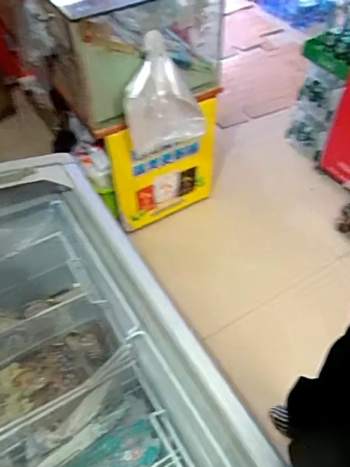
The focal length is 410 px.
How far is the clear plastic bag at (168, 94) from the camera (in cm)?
137.0
